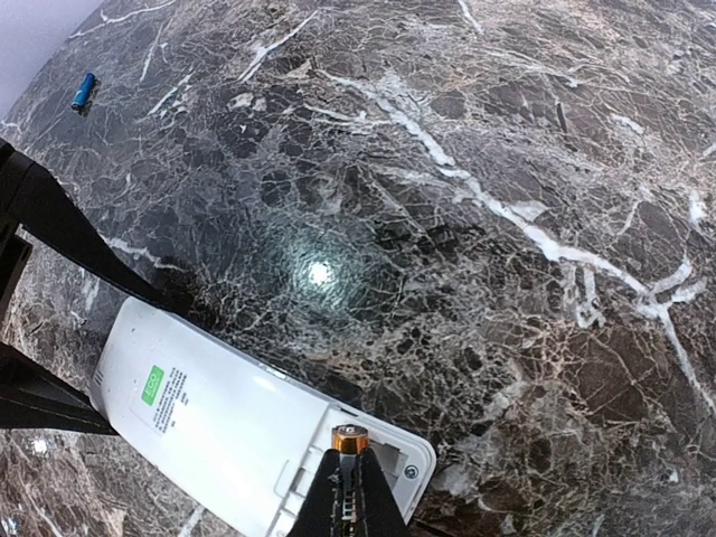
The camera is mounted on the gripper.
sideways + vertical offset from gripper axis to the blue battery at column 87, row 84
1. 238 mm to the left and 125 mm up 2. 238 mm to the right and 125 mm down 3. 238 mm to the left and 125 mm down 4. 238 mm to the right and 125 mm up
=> 1
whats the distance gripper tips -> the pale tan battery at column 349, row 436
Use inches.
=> 0.3 in
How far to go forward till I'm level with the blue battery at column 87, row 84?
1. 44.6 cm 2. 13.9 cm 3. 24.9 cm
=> 3
